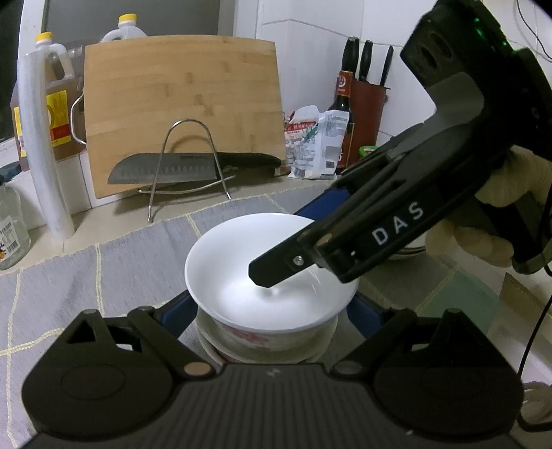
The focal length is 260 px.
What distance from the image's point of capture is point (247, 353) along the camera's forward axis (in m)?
0.143

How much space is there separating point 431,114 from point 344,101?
0.218 meters

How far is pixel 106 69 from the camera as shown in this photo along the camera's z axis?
0.271 m

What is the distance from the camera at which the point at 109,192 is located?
328mm

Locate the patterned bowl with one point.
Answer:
[252, 345]

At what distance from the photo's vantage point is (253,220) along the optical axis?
0.199m

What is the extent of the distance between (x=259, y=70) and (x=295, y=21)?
18.3cm

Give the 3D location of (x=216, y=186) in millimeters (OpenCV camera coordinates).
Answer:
(-111, -87, 490)

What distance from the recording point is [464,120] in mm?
82

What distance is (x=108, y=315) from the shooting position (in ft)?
0.745

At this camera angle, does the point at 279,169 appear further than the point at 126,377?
Yes

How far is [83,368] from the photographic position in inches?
1.86

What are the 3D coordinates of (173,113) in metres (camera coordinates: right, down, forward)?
(-0.158, -0.185, 0.354)

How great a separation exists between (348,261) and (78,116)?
1.424 ft

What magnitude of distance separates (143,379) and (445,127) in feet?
0.492

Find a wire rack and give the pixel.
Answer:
(188, 166)

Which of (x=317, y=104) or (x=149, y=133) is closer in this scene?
(x=149, y=133)

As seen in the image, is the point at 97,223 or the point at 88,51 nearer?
the point at 88,51

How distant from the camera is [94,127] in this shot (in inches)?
11.36
